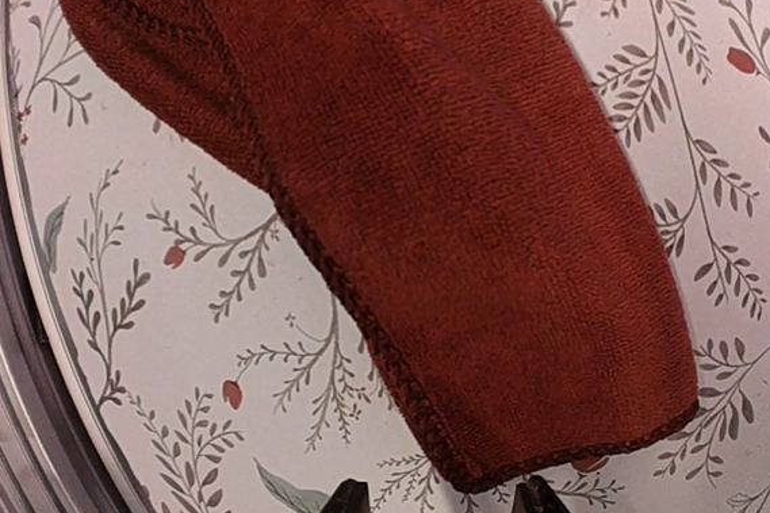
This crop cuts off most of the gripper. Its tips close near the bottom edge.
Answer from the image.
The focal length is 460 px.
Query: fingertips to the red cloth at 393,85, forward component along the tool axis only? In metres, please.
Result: 0.034
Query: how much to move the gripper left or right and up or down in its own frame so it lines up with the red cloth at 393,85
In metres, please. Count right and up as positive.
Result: -0.010, 0.082
